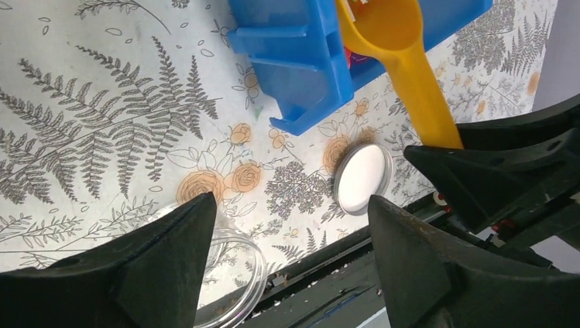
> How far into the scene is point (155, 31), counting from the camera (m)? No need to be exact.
Around 0.21 metres.
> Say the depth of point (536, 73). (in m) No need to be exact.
I'd estimate 0.57 metres.
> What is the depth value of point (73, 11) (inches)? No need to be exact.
It's roughly 7 inches from the lens.
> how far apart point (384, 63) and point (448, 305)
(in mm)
Best guess: 190 millimetres.
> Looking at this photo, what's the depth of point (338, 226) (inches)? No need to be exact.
The camera is 15 inches from point (338, 226).
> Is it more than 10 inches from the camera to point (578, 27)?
Yes
